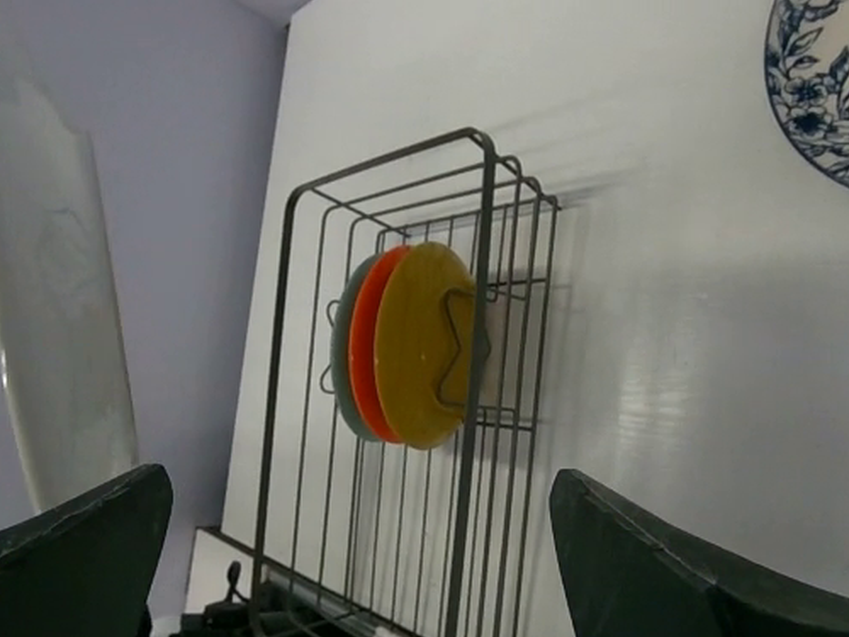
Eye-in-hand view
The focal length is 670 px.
Question: With the gripper at the image centre, which of its sides is more likely to bump the blue-patterned plate located at (x=837, y=51), right or left?
Answer: right

Question: Does the blue-patterned plate located at (x=837, y=51) come after or before the image centre in a right-to-left scan?
Answer: before

